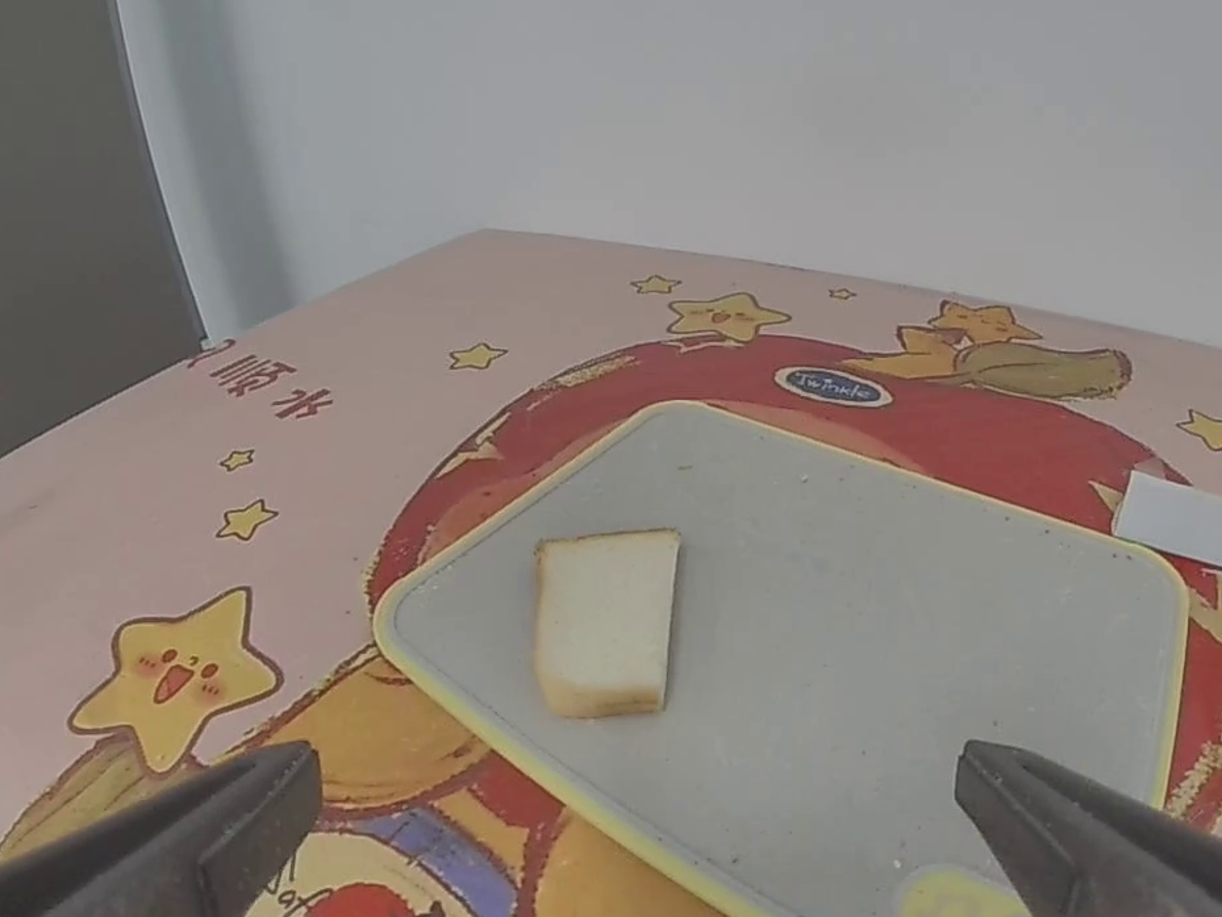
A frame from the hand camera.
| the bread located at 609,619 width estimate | 4.5 cm |
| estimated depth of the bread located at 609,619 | 22.2 cm |
